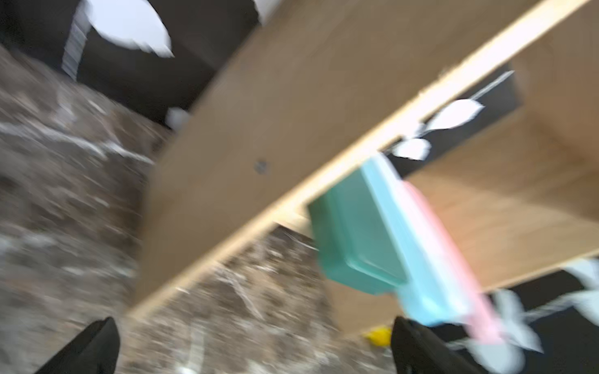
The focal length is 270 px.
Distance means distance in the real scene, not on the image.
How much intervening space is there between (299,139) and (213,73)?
323 millimetres

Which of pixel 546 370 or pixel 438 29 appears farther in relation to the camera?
pixel 546 370

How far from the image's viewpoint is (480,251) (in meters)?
0.439

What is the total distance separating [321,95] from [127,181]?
28.8 cm

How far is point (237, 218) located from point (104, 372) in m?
0.121

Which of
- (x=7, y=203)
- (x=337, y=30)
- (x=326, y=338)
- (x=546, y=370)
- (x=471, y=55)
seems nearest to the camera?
(x=471, y=55)

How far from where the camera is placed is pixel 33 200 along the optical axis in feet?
0.776

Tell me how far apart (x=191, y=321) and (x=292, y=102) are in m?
0.262

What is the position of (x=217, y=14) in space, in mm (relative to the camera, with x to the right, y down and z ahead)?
(-117, -229, 368)

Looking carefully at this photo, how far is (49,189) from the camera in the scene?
25.3 cm

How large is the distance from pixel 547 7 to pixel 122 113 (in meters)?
0.450

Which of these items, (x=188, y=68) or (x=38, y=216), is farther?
(x=188, y=68)

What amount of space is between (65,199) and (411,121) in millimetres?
329

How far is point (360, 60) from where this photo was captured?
0.535 feet

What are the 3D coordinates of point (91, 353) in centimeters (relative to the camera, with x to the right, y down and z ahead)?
(-5.7, 4.3, 6.9)

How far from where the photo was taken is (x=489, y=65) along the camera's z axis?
0.125m

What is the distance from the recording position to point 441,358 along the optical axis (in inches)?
3.27

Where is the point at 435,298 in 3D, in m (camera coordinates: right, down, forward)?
(0.111, 0.087, 0.253)

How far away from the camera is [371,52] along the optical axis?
0.160 metres

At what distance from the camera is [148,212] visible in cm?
31.5

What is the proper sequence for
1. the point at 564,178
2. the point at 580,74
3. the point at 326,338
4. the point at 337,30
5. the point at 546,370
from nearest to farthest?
the point at 337,30 < the point at 580,74 < the point at 564,178 < the point at 326,338 < the point at 546,370

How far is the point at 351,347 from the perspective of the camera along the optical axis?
52.6 cm
